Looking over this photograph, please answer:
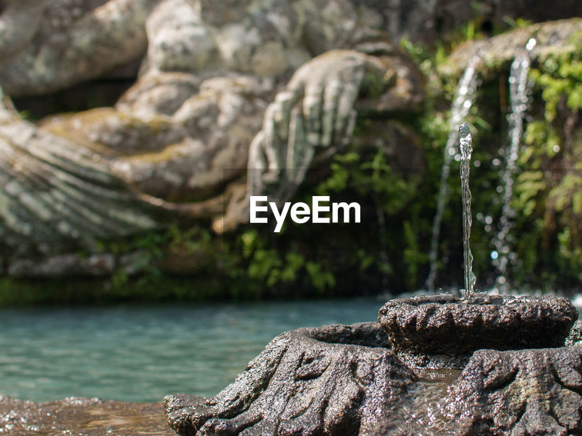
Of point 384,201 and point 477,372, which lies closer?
point 477,372

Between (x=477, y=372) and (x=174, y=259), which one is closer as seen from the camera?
(x=477, y=372)

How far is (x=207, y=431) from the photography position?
181 cm

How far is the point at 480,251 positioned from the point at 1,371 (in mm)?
3246

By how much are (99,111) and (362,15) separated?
2.38 metres

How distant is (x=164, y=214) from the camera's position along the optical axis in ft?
18.9

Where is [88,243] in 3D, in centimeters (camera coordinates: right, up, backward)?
(-124, -16, -586)

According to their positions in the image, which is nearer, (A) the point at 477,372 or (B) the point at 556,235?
(A) the point at 477,372

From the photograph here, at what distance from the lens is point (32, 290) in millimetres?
5982

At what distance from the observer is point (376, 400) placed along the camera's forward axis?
1.72 m

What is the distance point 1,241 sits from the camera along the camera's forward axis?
588cm

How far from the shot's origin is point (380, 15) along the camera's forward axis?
24.8ft

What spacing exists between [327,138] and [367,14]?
2294mm

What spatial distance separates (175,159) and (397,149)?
138 centimetres

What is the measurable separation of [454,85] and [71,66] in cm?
280

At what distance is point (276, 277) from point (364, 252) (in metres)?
0.59

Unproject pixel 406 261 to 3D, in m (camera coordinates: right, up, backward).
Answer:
(0.74, -0.28, -5.96)

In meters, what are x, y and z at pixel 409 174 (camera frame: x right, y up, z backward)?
(0.76, 0.28, -5.92)

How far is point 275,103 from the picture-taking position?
5592 millimetres

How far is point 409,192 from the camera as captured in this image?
5.89 m

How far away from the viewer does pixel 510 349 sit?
184 centimetres
